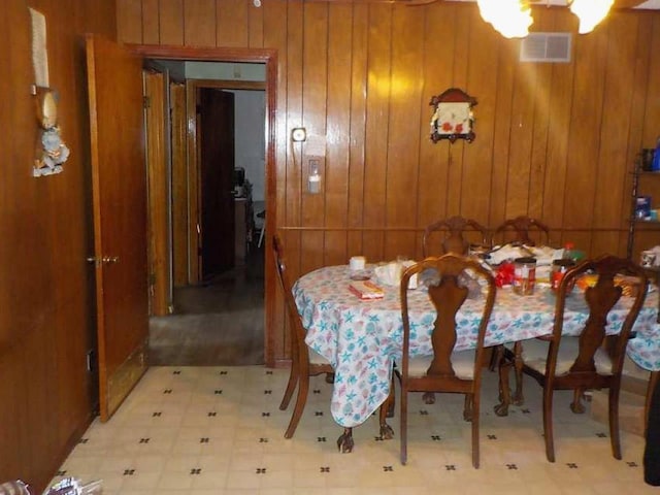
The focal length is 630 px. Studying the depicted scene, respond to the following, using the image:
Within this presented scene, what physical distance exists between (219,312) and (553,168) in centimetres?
300

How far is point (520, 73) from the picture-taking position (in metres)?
4.13

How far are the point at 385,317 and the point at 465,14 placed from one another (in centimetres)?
221

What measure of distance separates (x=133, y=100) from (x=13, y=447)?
6.92 ft

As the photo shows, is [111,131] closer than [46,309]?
No

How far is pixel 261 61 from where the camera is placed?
4.00 m

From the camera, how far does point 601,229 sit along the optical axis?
14.2 feet

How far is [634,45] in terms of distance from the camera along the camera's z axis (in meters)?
4.14

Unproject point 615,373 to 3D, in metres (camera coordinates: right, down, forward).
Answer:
(1.38, 0.61, 3.04)

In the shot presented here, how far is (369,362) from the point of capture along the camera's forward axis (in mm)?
2965

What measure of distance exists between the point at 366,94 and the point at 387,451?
2.21 m

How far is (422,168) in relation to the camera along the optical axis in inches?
165

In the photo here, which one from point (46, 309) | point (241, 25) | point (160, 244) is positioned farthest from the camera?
point (160, 244)

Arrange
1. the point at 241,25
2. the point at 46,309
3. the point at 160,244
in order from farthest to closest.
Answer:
the point at 160,244 → the point at 241,25 → the point at 46,309

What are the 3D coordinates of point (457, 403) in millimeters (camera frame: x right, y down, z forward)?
(745, 914, 3676)

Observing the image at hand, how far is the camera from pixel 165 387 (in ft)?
12.6

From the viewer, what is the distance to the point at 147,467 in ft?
9.59

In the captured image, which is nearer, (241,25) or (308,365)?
(308,365)

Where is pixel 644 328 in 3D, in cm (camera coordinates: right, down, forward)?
(154, 40, 307)

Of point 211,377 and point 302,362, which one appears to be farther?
point 211,377

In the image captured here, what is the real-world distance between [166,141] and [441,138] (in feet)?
7.93

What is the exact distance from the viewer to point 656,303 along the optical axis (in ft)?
10.1

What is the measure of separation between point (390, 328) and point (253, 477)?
36.3 inches
